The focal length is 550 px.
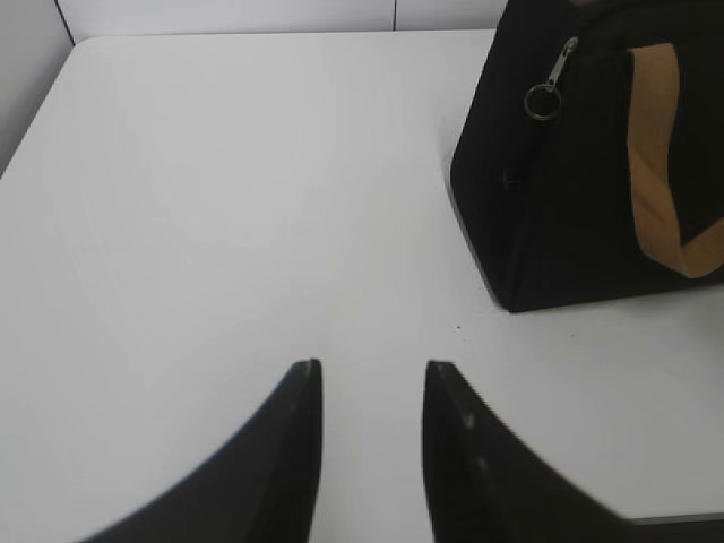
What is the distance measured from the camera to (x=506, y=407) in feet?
1.23

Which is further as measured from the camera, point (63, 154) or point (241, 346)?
point (63, 154)

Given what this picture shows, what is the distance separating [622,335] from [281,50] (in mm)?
511

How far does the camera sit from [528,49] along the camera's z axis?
354mm

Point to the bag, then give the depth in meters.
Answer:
(565, 204), 0.367 meters

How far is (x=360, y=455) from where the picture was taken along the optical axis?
351mm

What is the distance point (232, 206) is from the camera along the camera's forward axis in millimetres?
501

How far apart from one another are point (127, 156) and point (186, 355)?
24.7 centimetres

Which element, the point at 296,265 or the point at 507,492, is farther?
the point at 296,265

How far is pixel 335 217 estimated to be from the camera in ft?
1.62

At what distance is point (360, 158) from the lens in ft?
1.80

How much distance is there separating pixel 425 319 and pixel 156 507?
36.1 centimetres

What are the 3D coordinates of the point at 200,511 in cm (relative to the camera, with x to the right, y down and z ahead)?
(-1.9, 3.1, 6.7)

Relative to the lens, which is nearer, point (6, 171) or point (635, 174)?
point (635, 174)

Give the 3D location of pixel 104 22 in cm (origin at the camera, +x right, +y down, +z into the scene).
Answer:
(-31.3, -28.1, 68.4)

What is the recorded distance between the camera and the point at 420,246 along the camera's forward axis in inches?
18.55

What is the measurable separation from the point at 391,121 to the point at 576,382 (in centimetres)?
32.9

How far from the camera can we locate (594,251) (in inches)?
15.56
